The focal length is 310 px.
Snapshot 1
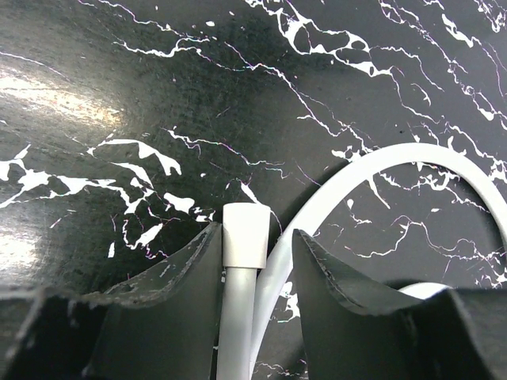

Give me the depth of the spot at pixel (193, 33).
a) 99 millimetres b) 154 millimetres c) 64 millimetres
b) 154 millimetres
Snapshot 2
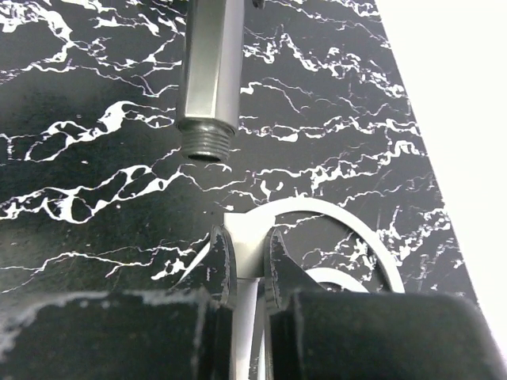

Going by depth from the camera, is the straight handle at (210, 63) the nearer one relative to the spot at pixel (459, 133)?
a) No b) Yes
b) Yes
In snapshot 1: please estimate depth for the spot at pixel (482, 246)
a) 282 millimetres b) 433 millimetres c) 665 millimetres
a) 282 millimetres
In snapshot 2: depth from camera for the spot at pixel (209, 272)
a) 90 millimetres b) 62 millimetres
a) 90 millimetres
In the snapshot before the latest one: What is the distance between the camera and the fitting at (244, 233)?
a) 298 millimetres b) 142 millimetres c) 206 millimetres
b) 142 millimetres
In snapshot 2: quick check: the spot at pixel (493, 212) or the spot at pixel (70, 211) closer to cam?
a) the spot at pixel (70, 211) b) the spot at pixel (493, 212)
a) the spot at pixel (70, 211)
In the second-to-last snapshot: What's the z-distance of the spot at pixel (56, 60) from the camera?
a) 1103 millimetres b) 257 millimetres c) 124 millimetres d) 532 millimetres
c) 124 millimetres
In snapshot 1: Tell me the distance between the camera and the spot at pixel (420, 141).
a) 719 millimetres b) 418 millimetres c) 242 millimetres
c) 242 millimetres
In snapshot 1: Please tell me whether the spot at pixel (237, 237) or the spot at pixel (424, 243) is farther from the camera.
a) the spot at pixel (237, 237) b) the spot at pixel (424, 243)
b) the spot at pixel (424, 243)
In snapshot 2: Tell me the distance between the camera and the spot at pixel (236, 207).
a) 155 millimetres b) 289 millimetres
b) 289 millimetres
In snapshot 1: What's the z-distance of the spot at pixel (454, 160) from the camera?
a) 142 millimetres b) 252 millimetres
b) 252 millimetres
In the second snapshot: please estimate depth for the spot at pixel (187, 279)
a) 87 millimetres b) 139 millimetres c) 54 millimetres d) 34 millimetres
a) 87 millimetres
